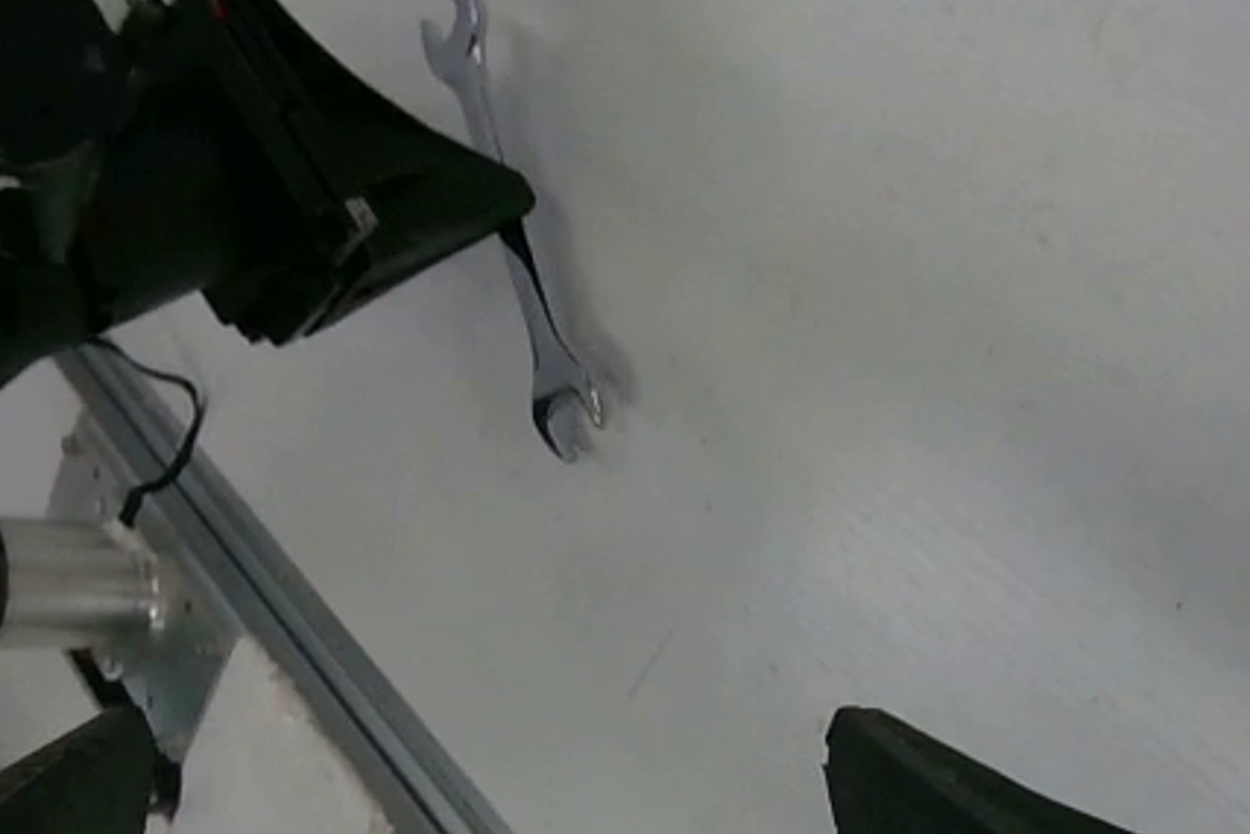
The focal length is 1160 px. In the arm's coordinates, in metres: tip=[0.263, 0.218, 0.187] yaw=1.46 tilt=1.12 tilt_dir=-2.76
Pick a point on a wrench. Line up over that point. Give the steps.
Wrench: pixel (516, 253)
Spot straight below the gripper: (1035, 683)
Error right in the image: about -0.163 m
Error up in the image: about 0.148 m
Image right, in the arm's axes = (cos(yaw), sin(yaw)) = (cos(1.46), sin(1.46)) = (0.111, 0.994)
Image up, in the arm's axes = (-sin(yaw), cos(yaw)) = (-0.994, 0.111)
Move = error right * image right + error up * image up = -0.163 * (0.111, 0.994) + 0.148 * (-0.994, 0.111) = (-0.165, -0.146) m
Target = tip + move = (0.263, 0.218) + (-0.165, -0.146) = (0.098, 0.072) m
Distance to move = sqrt((-0.165)^2 + (-0.146)^2) = 0.220 m
Already lined up (within 0.02 m)? 0.220 >= 0.02, so no
